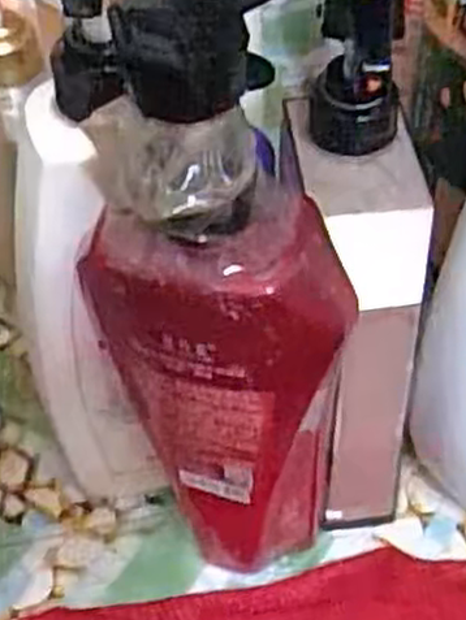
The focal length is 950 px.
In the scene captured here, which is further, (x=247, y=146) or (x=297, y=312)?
(x=297, y=312)

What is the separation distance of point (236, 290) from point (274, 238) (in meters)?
0.019

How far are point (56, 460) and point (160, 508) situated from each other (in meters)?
0.061

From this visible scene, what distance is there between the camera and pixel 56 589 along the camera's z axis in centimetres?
44.7

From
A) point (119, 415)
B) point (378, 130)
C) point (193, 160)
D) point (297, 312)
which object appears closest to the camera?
point (193, 160)

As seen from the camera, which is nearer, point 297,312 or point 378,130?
point 297,312

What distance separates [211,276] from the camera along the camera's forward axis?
0.280 metres

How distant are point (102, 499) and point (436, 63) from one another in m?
0.271

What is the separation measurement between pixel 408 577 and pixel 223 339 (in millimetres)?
199

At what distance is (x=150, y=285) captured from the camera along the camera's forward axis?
29.1 cm

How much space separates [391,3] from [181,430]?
17.0cm

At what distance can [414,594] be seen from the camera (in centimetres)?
43.2

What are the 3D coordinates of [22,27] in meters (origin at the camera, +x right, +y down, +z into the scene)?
(-0.101, -0.137, 0.473)

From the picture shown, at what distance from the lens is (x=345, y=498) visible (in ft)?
1.475

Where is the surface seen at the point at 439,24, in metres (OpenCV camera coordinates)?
(0.099, -0.137, 0.449)

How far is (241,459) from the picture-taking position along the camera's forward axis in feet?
1.175

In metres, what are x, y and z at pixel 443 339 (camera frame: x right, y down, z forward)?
(0.089, 0.013, 0.398)

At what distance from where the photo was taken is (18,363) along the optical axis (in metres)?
0.537

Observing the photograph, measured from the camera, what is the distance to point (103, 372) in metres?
0.417

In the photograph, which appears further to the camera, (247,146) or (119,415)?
(119,415)

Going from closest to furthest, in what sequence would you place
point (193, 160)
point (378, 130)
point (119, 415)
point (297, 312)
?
point (193, 160)
point (297, 312)
point (378, 130)
point (119, 415)

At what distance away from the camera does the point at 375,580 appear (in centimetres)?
43.8

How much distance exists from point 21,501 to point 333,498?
0.154m
